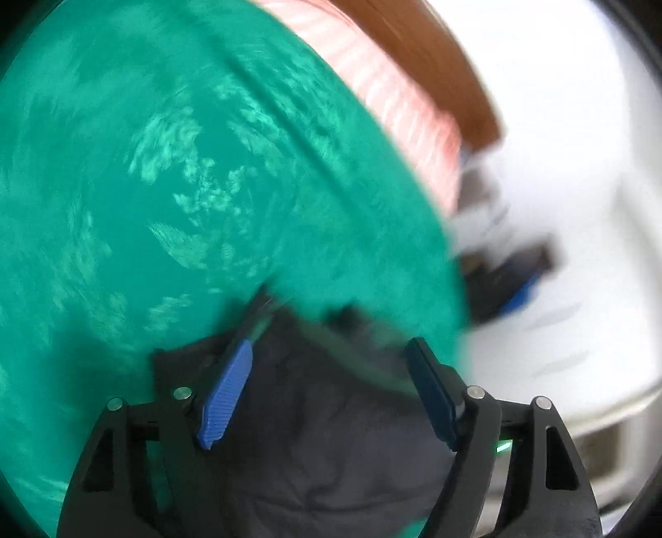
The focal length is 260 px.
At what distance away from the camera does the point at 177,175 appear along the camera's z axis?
0.809ft

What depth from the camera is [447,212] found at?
134.3 cm

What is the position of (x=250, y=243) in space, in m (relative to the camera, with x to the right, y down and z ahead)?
(-0.099, -0.037, 0.313)

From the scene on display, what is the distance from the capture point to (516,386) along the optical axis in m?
1.722

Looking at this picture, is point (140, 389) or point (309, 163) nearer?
point (140, 389)

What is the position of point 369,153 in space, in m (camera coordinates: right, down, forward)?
(0.121, -0.352, 0.691)

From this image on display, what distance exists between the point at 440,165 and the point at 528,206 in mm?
1407

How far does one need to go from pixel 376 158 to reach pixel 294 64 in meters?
0.378

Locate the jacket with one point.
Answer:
(331, 434)

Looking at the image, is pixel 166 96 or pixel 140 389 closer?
pixel 140 389

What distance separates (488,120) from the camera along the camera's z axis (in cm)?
131.5

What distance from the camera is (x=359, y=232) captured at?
52.0cm

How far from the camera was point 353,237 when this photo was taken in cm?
49.7

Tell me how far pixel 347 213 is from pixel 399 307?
24.2 cm

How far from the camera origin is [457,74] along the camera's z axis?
3.614 ft

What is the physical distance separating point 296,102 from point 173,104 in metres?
0.297

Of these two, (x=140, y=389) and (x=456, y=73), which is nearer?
(x=140, y=389)

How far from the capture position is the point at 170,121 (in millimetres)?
242
